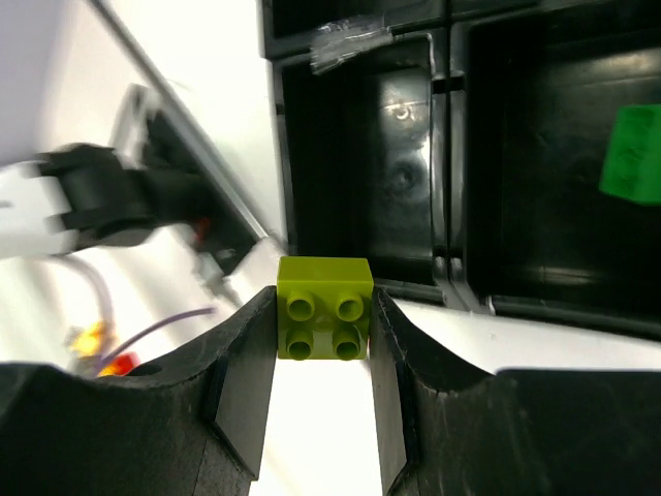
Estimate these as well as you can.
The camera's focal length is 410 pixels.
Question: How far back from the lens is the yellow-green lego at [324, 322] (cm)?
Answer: 13.9 cm.

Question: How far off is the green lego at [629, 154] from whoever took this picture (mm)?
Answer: 212 mm from the camera.

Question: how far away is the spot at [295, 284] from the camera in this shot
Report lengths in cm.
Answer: It's roughly 13.4 cm from the lens.

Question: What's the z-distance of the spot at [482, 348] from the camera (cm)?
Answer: That's 30.9 cm.

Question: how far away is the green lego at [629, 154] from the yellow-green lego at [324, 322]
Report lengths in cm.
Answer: Approximately 19.0 cm.

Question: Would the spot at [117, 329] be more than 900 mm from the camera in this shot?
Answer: No.

